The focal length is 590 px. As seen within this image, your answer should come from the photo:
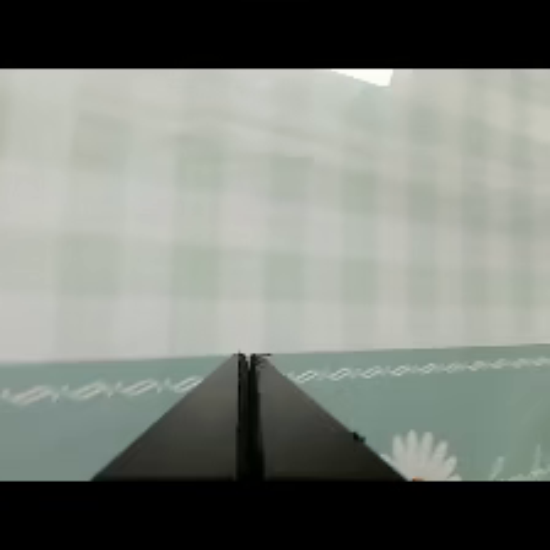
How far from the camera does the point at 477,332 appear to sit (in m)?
0.580

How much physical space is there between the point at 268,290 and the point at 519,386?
31.7 centimetres

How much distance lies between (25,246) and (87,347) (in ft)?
0.243

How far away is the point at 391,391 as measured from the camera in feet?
1.697

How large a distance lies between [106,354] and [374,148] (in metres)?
0.297

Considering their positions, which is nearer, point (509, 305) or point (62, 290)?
point (62, 290)

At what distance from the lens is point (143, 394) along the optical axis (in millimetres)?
399

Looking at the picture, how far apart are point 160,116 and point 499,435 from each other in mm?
439

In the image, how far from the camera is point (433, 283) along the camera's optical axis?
553 millimetres

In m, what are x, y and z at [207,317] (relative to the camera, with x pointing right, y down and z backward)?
(-0.035, 0.024, -0.428)

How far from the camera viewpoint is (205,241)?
43.0cm

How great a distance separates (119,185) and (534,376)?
47.4 cm

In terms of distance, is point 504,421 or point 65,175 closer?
point 65,175

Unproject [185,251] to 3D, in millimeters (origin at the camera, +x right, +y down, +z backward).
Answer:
(-51, -24, -422)

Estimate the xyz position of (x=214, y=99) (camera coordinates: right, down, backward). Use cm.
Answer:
(-3.1, -13.8, -43.9)

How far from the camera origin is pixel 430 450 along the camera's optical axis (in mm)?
532

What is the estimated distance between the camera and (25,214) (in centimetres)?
36.6

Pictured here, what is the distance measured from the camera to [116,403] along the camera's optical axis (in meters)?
0.388

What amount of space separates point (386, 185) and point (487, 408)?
0.242m

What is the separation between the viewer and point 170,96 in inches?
16.66
